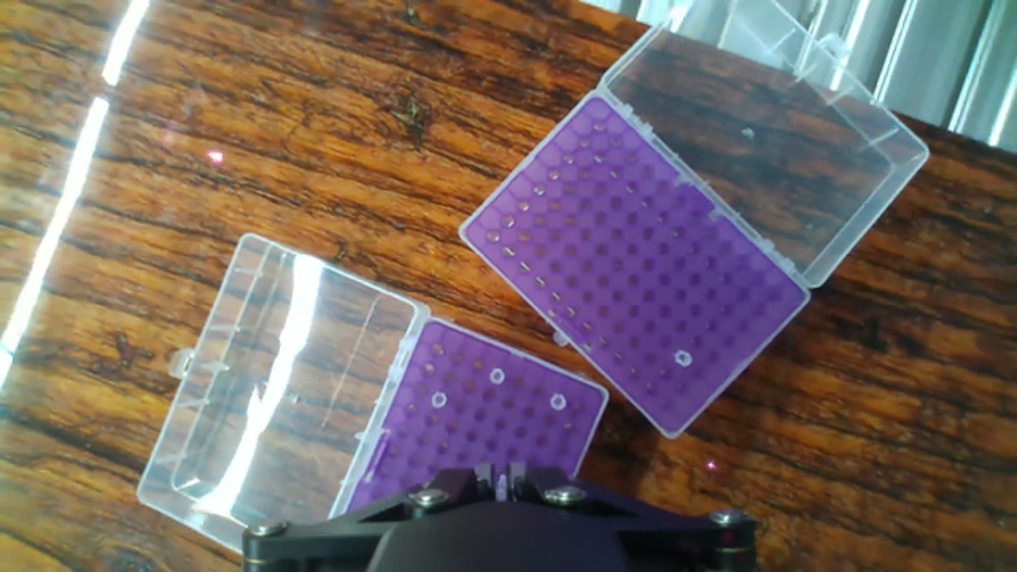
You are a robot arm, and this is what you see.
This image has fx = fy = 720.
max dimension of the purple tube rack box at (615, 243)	5 in
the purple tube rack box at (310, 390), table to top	2 in
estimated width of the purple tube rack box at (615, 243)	3 in
